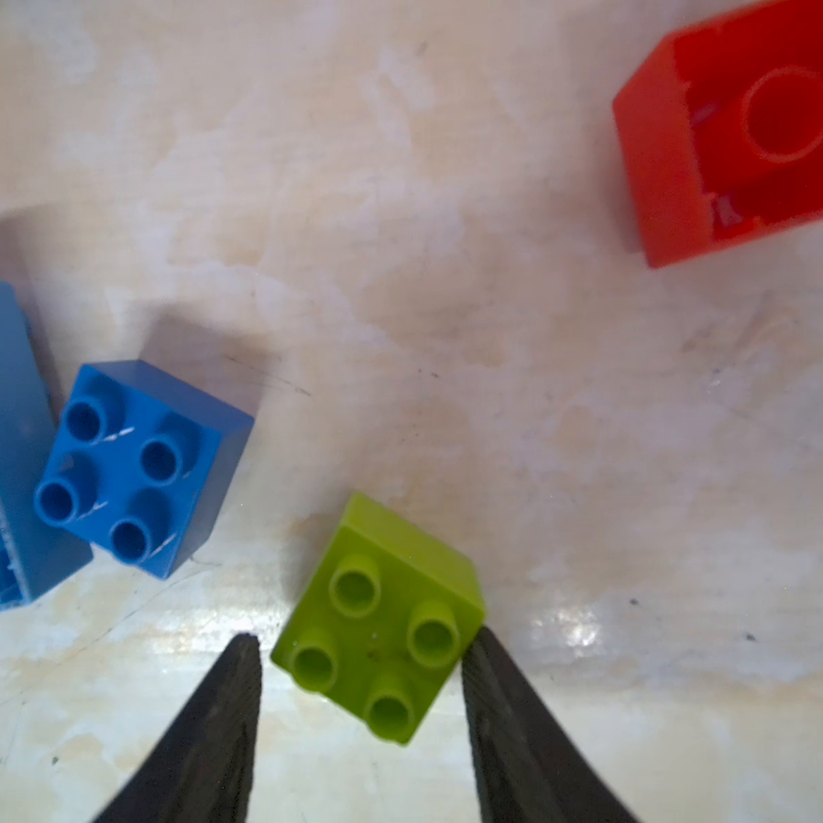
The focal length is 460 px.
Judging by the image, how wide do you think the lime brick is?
30 mm.
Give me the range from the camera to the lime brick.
89 mm.
